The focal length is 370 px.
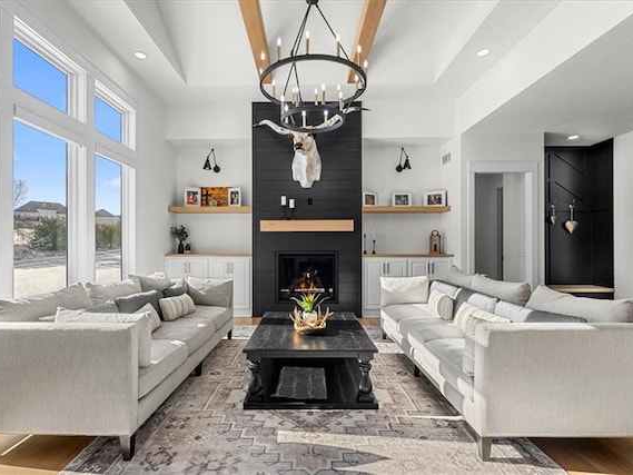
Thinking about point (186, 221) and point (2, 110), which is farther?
point (186, 221)

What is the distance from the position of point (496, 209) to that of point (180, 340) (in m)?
6.02

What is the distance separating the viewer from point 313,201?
5.59 meters

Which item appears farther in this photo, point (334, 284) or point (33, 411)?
point (334, 284)

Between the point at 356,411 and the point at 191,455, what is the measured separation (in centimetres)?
110

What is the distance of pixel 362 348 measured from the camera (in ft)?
8.78

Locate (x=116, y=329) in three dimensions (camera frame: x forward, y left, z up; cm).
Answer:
(197, 108, -50)

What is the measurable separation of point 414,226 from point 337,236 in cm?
147

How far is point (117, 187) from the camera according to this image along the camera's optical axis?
4.49 metres

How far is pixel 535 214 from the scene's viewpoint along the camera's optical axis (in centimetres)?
542

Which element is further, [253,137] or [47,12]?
[253,137]

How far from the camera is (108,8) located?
327 centimetres

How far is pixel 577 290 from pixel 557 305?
4.11 meters

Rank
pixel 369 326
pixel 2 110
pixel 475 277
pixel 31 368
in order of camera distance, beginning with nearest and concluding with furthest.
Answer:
1. pixel 31 368
2. pixel 2 110
3. pixel 475 277
4. pixel 369 326

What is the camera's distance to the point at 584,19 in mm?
3007

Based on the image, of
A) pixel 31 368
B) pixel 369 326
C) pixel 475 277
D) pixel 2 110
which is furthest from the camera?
pixel 369 326

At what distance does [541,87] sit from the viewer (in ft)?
12.4

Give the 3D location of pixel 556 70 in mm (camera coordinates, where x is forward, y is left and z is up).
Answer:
(3414, -2159, 1502)

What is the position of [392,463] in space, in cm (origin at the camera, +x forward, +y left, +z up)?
(200, -40, -121)

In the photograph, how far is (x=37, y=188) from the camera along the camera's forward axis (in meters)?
3.16

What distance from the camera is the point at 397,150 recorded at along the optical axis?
6234 millimetres

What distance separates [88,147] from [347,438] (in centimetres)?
359

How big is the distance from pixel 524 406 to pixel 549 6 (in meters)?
3.31
